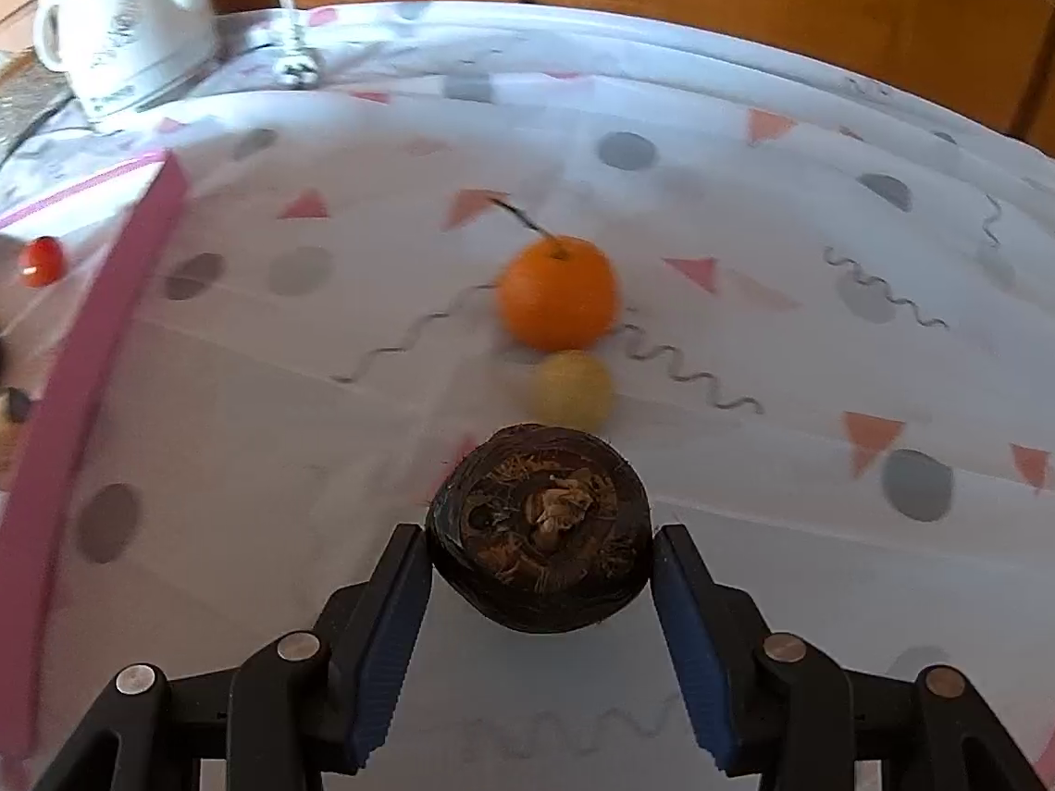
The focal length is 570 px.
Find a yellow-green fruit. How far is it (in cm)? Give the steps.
Position in the image: (575, 385)
Endpoints: (534, 381), (613, 397)
Size in the image = √((613 − 534)² + (397 − 381)²) = 81 px
Real size ≈ 2.4 cm
Distance from the camera = focal length × real size ÷ size in the image = 570 × 2.4 ÷ 81 = 16.9 cm
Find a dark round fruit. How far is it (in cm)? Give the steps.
Position in the image: (539, 526)
Endpoints: (470, 454), (622, 606)
Size in the image = √((622 − 470)² + (606 − 454)²) = 215 px
Real size ≈ 4.5 cm
Distance from the camera = focal length × real size ÷ size in the image = 570 × 4.5 ÷ 215 = 11.9 cm
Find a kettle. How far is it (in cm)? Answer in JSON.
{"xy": [132, 30], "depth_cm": 30.1}
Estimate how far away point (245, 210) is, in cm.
24.8
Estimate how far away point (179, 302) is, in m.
0.21
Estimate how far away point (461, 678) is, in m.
0.13
